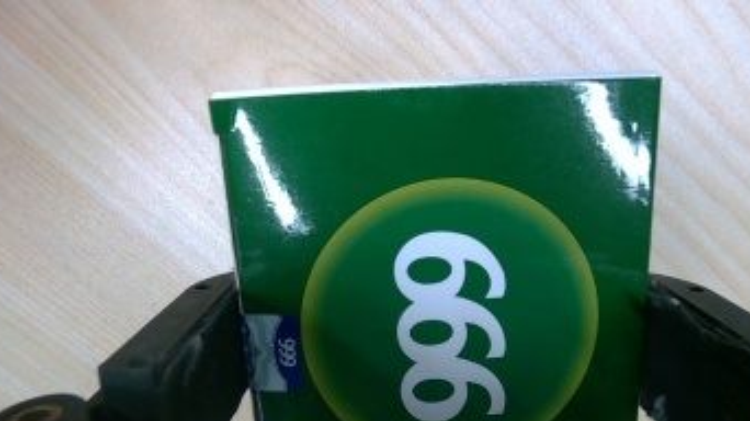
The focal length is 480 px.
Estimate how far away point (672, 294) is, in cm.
8.4
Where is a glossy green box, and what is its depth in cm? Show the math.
Location: (439, 202)
Edge pixels: (247, 311), (644, 296)
Apparent span = √((644 − 247)² + (311 − 296)²) = 397 px
Actual span ≈ 7.0 cm
Distance from the camera = focal length × actual span / apparent span = 480 × 7.0 / 397 = 8.5 cm
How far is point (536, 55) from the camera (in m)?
0.149
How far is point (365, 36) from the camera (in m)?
0.147
